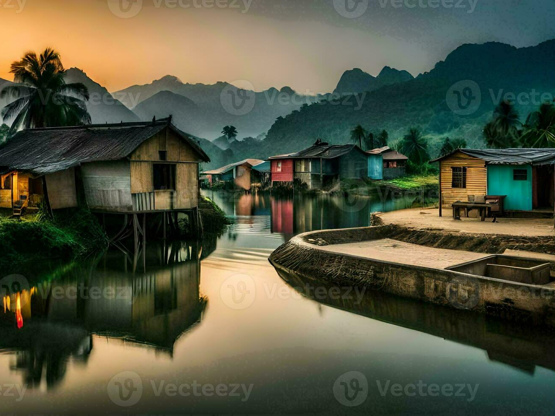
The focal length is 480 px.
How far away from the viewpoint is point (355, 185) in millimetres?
56208

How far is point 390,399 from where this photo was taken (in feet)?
26.8

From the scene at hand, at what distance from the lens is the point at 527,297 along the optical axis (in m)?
10.3

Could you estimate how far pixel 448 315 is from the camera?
1152 centimetres

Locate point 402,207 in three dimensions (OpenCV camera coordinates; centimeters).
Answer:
(1024, -5, 3976)

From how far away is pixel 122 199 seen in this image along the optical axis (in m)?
21.2

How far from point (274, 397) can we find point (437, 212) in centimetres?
1823

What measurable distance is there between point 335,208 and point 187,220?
17422 mm

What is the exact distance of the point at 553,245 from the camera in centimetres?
1428

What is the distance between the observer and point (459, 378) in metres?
8.91

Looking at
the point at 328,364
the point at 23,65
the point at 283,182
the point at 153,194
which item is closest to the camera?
the point at 328,364

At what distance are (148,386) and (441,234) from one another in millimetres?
11853

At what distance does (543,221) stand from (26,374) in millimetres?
18292

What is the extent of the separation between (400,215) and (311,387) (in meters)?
16.0

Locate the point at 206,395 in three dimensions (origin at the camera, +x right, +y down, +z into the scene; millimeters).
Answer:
(-1250, 3290, 8436)

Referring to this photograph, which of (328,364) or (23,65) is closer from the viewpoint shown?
(328,364)

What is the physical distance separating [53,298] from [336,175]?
4603 cm

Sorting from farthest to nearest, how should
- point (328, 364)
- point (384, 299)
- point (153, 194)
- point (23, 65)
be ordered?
1. point (23, 65)
2. point (153, 194)
3. point (384, 299)
4. point (328, 364)

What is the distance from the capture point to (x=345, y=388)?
28.4 ft

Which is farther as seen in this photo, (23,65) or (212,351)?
(23,65)

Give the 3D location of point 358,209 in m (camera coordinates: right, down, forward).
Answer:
(6.85, 0.09, 41.00)

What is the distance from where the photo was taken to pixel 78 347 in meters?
10.6

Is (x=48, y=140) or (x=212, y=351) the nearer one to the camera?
(x=212, y=351)
